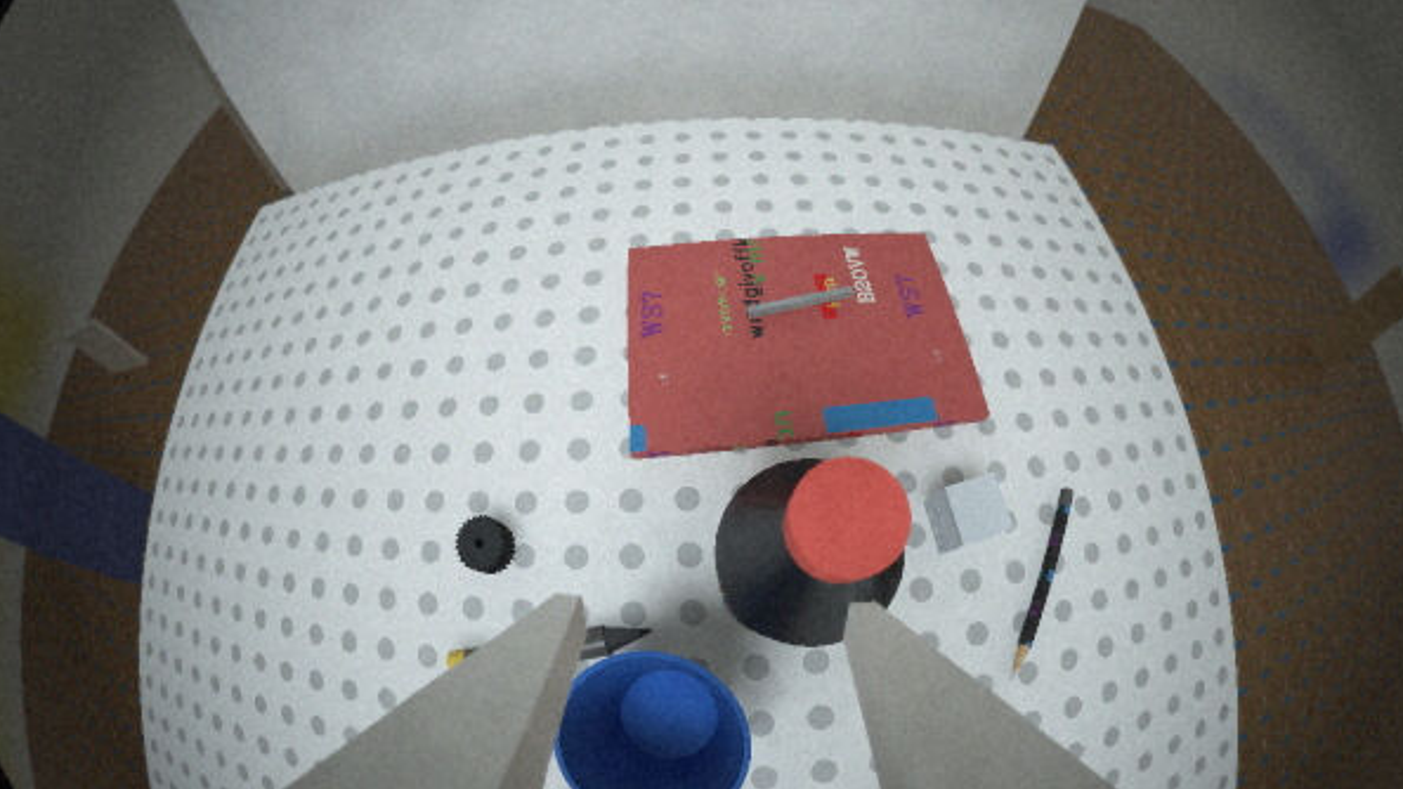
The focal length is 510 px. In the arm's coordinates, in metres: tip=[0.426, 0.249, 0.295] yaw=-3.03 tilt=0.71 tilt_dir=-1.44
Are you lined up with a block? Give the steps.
Block: at (967, 513)
Where the gripper would land if lowered straight down: (722, 620)
Offset right in the image ≈ 0.140 m
Offset up in the image ≈ 0.055 m
Image right, in the arm's axes = (cos(yaw), sin(yaw)) = (cos(-3.03), sin(-3.03)) = (-0.994, -0.111)
Image up, in the arm's axes = (-sin(yaw), cos(yaw)) = (0.111, -0.994)
Move = offset right × image right + offset up × image up = 0.140 × (-0.994, -0.111) + 0.055 × (0.111, -0.994) = (-0.133, -0.070) m
Target = tip + move = (0.426, 0.249) + (-0.133, -0.070) = (0.293, 0.179) m
Distance to move = √((-0.133)² + (-0.070)²) = 0.150 m
Lined up (within 0.02 m)? 0.150 ≥ 0.02, so no
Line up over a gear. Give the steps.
Gear: at (485, 544)
Where the gripper would land if lowered straight down: (722, 620)
Offset right in the image ≈ -0.143 m
Offset up in the image ≈ 0.033 m
Image right, in the arm's axes = (cos(yaw), sin(yaw)) = (cos(-3.03), sin(-3.03)) = (-0.994, -0.111)
Image up, in the arm's axes = (-sin(yaw), cos(yaw)) = (0.111, -0.994)
Move = offset right × image right + offset up × image up = -0.143 × (-0.994, -0.111) + 0.033 × (0.111, -0.994) = (0.146, -0.017) m
Target = tip + move = (0.426, 0.249) + (0.146, -0.017) = (0.572, 0.232) m
Distance to move = √(0.146² + (-0.017)²) = 0.147 m
Lined up before moving (within 0.02 m)? 0.147 ≥ 0.02, so no
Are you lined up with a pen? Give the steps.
Pen: at (1045, 577)
Where the gripper would land if lowered straight down: (722, 620)
Offset right in the image ≈ 0.209 m
Offset up in the image ≈ 0.014 m
Image right, in the arm's axes = (cos(yaw), sin(yaw)) = (cos(-3.03), sin(-3.03)) = (-0.994, -0.111)
Image up, in the arm's axes = (-sin(yaw), cos(yaw)) = (0.111, -0.994)
Move = offset right × image right + offset up × image up = 0.209 × (-0.994, -0.111) + 0.014 × (0.111, -0.994) = (-0.206, -0.037) m
Target = tip + move = (0.426, 0.249) + (-0.206, -0.037) = (0.220, 0.212) m
Distance to move = √((-0.206)² + (-0.037)²) = 0.209 m
Lined up (within 0.02 m)? 0.209 ≥ 0.02, so no
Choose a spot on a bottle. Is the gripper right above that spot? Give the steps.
Bottle: at (830, 537)
Where the gripper would land if lowered straight down: (722, 620)
Offset right in the image ≈ 0.025 m
Offset up in the image ≈ 0.019 m
Image right, in the arm's axes = (cos(yaw), sin(yaw)) = (cos(-3.03), sin(-3.03)) = (-0.994, -0.111)
Image up, in the arm's axes = (-sin(yaw), cos(yaw)) = (0.111, -0.994)
Move = offset right × image right + offset up × image up = 0.025 × (-0.994, -0.111) + 0.019 × (0.111, -0.994) = (-0.023, -0.022) m
Target = tip + move = (0.426, 0.249) + (-0.023, -0.022) = (0.403, 0.227) m
Distance to move = √((-0.023)² + (-0.022)²) = 0.032 m
Lined up (within 0.02 m)? 0.032 ≥ 0.02, so no
